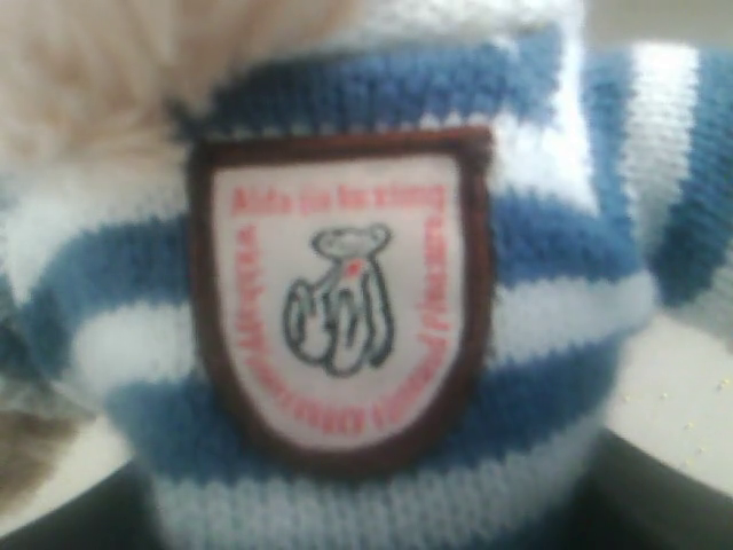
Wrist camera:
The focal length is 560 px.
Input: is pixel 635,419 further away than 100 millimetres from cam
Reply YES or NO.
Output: YES
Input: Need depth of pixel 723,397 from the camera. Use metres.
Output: 0.212 metres
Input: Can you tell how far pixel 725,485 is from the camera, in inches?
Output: 8.6 inches
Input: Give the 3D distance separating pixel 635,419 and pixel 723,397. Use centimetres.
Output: 3.2 centimetres
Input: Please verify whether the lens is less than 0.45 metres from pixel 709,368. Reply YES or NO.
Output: YES
